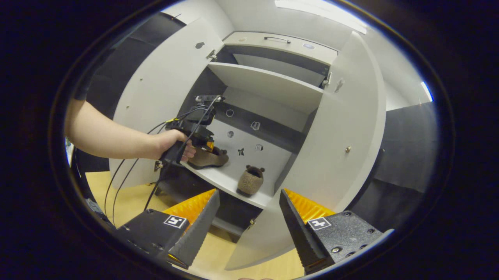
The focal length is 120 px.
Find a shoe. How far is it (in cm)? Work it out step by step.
Position in the image: (250, 183)
Opposite edges: (241, 175), (262, 184)
Apparent span = sqrt((262 - 241)^2 + (184 - 175)^2) = 23 px
Physical span ≈ 7.8 cm
Depth = focal length * physical span / apparent span = 120 * 7.8 / 23 = 40.7 cm
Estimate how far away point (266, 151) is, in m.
0.62
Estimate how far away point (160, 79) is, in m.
0.27
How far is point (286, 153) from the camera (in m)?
0.60
